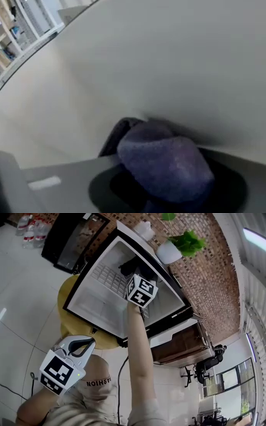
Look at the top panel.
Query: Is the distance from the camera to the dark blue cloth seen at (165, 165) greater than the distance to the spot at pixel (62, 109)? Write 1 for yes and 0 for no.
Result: 0
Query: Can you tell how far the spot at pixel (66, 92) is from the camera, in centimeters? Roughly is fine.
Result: Approximately 17 centimeters
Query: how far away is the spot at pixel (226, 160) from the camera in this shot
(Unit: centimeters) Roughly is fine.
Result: Approximately 6 centimeters
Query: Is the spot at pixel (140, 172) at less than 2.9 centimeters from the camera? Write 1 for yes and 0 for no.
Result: 0
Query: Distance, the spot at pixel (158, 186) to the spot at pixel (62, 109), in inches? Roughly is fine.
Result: Approximately 7 inches
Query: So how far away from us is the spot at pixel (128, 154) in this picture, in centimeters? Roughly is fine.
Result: Approximately 8 centimeters
